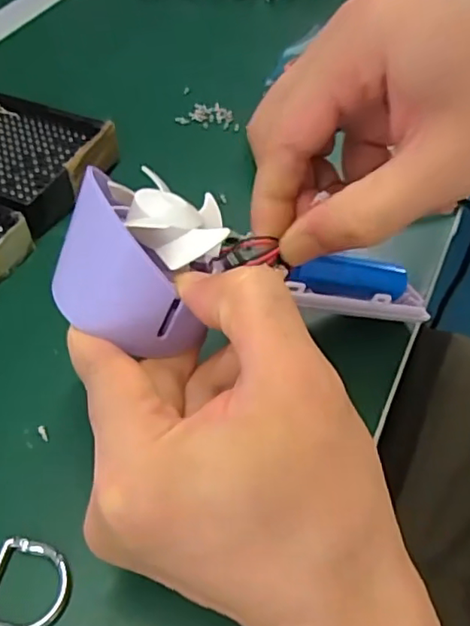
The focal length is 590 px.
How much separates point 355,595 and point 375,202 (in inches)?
4.92

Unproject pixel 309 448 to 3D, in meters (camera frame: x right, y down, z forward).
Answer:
(0.019, 0.036, 0.158)

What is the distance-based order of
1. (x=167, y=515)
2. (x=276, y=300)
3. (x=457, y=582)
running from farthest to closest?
(x=457, y=582), (x=276, y=300), (x=167, y=515)

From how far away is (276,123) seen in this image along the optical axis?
0.721 ft

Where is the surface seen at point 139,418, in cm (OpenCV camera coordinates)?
(-2.7, 3.0, 16.5)

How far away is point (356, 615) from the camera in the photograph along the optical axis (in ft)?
0.513

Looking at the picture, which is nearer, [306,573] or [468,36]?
[306,573]

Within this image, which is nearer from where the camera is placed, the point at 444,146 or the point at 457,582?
the point at 444,146

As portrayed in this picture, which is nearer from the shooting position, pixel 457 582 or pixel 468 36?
pixel 468 36

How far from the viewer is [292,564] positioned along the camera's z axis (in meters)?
0.156

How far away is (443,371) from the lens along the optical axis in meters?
0.451

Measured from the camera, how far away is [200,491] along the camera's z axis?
15.0 cm

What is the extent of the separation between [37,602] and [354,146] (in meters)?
0.225

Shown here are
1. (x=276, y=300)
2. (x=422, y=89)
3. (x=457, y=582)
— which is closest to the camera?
(x=276, y=300)

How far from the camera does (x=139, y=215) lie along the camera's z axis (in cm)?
20.6

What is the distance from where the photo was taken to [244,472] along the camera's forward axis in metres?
0.152

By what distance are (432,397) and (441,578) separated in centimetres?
12.5

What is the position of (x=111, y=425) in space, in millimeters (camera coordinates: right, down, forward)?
(-36, 33, 167)

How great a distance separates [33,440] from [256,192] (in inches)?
5.62

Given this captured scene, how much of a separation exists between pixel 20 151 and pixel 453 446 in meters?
0.348

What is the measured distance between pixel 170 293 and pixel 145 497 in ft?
0.240

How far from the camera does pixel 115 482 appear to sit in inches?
6.03

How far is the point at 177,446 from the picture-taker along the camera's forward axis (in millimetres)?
156
